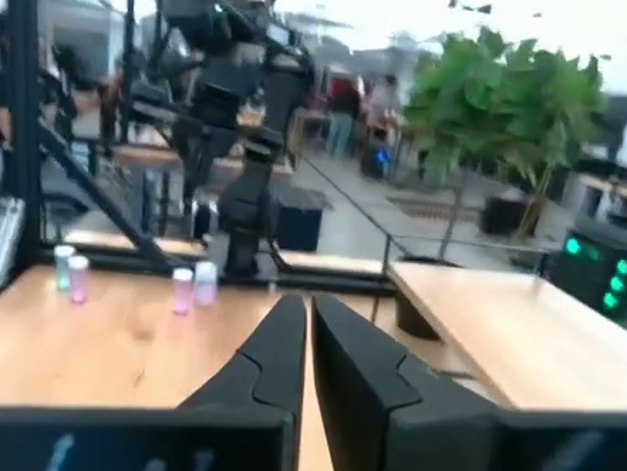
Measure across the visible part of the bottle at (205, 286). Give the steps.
Real span ≈ 6.7 cm
Opposite edges: (205, 262), (205, 305)
Apparent span = 305 − 262 = 43 px
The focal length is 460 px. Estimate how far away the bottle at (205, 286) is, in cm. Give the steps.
Distance from the camera = focal length × real span ÷ apparent span = 460 × 6.7 ÷ 43 = 71.7 cm
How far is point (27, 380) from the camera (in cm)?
48.6
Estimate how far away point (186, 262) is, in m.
0.821
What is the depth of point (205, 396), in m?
0.062
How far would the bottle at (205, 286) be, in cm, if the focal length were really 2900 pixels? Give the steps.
Distance from the camera = focal length × real span ÷ apparent span = 2900 × 6.7 ÷ 43 = 451.9 cm
